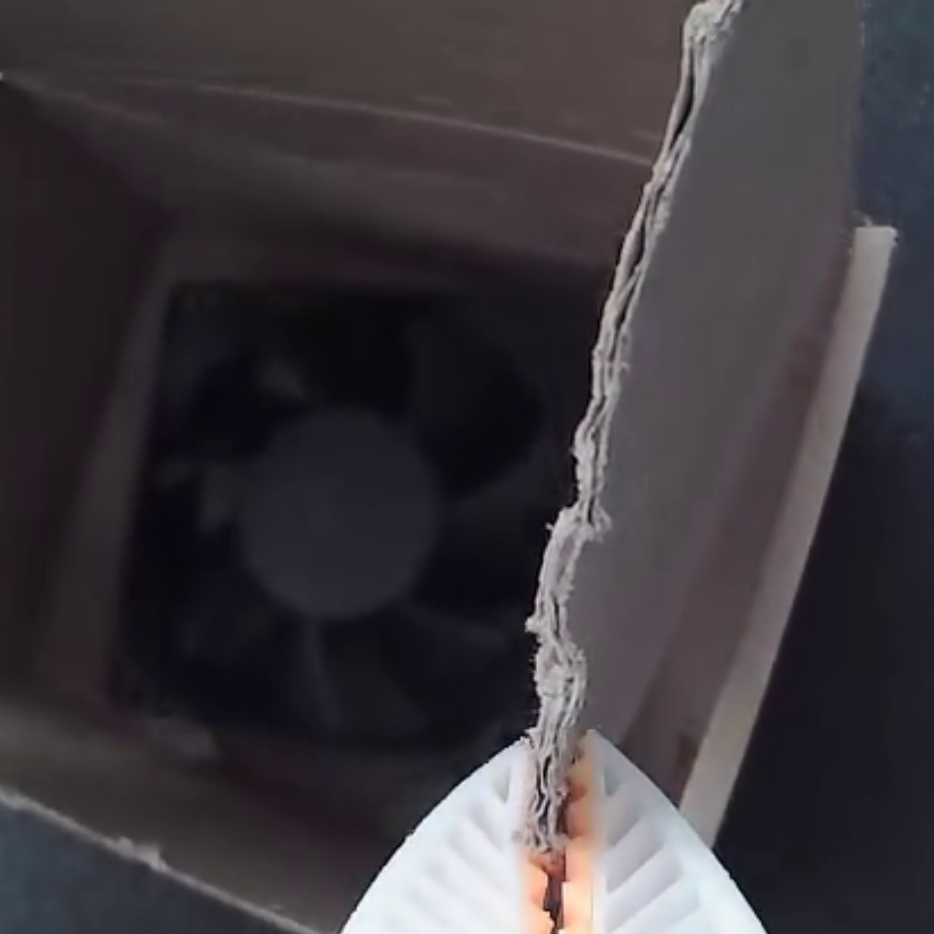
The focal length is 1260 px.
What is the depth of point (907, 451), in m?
0.26
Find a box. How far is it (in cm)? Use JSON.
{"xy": [21, 169], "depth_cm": 22.4}
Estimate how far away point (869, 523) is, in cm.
25.5
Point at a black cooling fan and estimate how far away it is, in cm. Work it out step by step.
Pixel: (355, 487)
Edges: (317, 737), (385, 296)
Apparent span = √((385 - 317)² + (737 - 296)²) = 446 px
Physical span ≈ 9.3 cm
Distance = focal length · physical span / apparent span = 1260 · 9.3 / 446 = 26.3 cm
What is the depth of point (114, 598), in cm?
27.5
